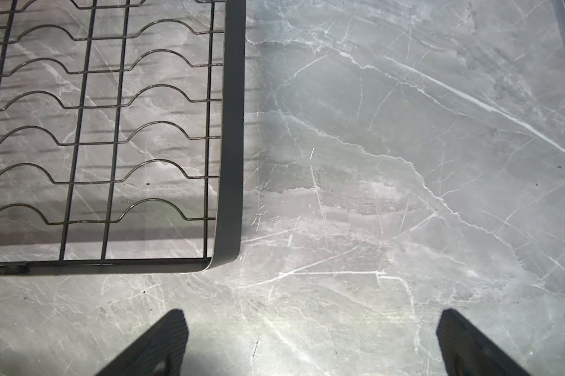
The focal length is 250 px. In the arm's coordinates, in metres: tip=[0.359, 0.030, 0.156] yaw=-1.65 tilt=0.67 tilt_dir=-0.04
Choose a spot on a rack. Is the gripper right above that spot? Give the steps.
Rack: at (105, 122)
Going straight down, the gripper lands at: (323, 271)
Gap right in the picture ≈ -0.226 m
Gap up in the picture ≈ 0.139 m
Picture right, in the arm's axes = (cos(yaw), sin(yaw)) = (cos(-1.65), sin(-1.65)) = (-0.079, -0.997)
Picture up, in the arm's axes = (-sin(yaw), cos(yaw)) = (0.997, -0.079)
Move = gap right × picture right + gap up × picture up = -0.226 × (-0.079, -0.997) + 0.139 × (0.997, -0.079) = (0.156, 0.214) m
Target = tip + move = (0.359, 0.030) + (0.156, 0.214) = (0.515, 0.244) m
Distance to move = √(0.156² + 0.214²) = 0.265 m
Lined up (within 0.02 m)? 0.265 ≥ 0.02, so no
